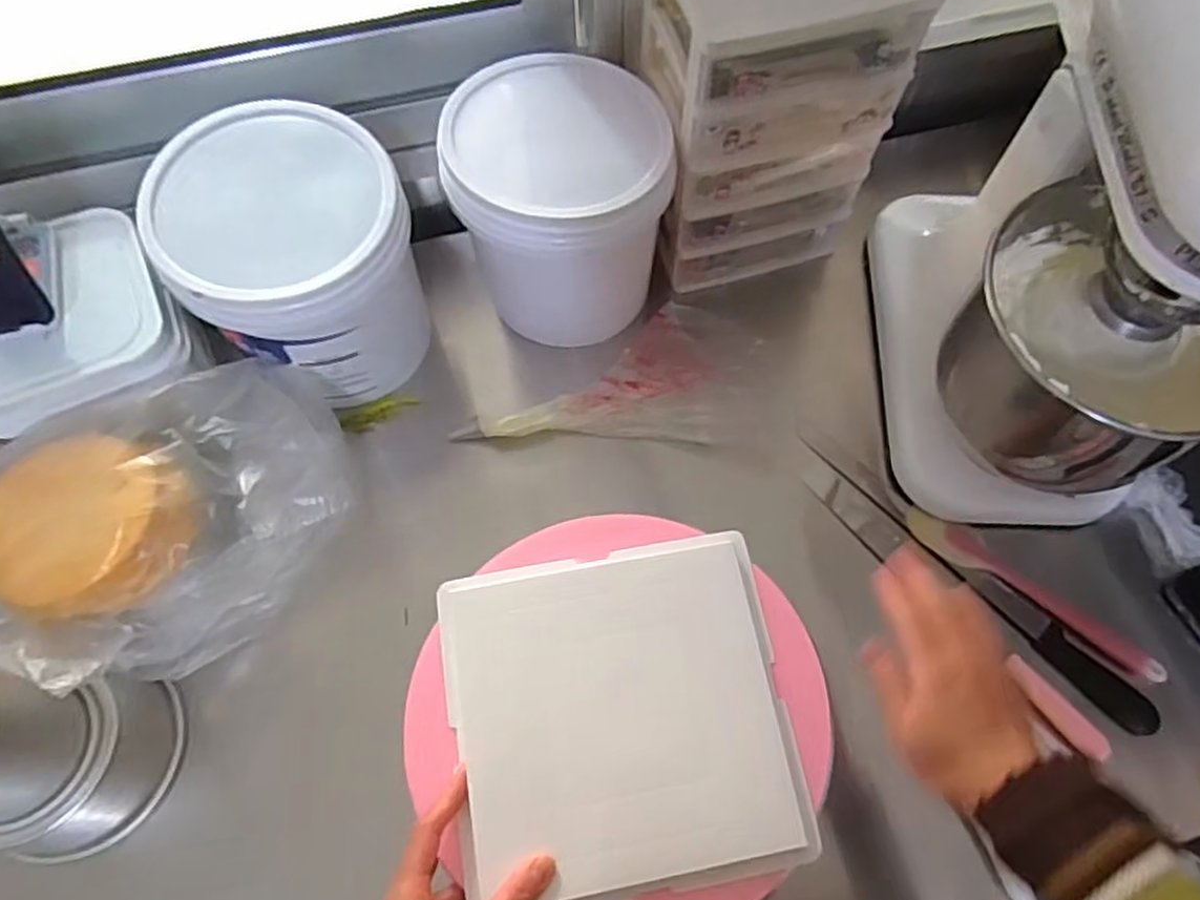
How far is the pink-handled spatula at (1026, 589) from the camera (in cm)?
70.1
